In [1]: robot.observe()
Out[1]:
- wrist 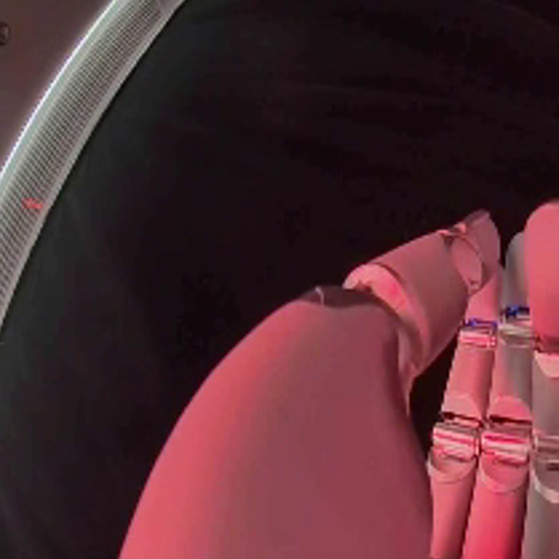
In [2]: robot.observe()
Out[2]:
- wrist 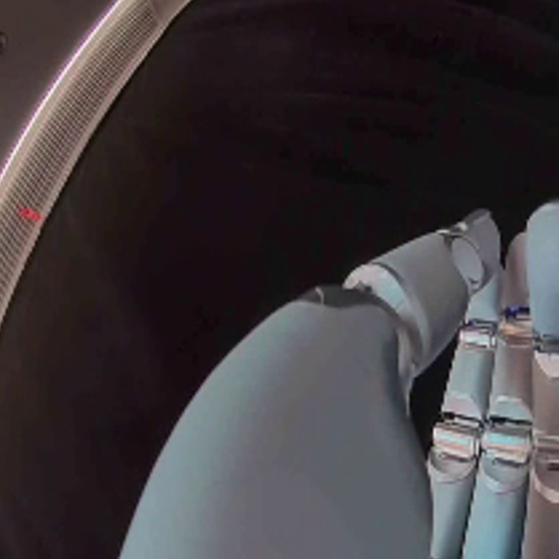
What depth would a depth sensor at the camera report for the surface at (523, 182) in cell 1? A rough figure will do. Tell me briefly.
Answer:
Roughly 26 inches from the viewpoint.
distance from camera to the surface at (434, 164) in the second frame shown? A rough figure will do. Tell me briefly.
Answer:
It's roughly 30 inches from the lens.
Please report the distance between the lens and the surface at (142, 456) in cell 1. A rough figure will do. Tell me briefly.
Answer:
29 inches or so.
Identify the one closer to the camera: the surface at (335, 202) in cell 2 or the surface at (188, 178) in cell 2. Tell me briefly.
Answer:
That would be the surface at (335, 202) in cell 2.
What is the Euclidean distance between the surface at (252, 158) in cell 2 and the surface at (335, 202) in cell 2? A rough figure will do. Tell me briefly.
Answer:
About 10 inches, straight-line.
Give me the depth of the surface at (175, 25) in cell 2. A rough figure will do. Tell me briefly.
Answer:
Maybe 58 inches.
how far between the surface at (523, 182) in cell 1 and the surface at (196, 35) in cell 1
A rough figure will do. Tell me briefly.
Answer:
Straight line: 48 inches.
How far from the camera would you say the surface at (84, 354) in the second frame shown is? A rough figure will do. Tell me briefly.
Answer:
Depth: 36 inches.
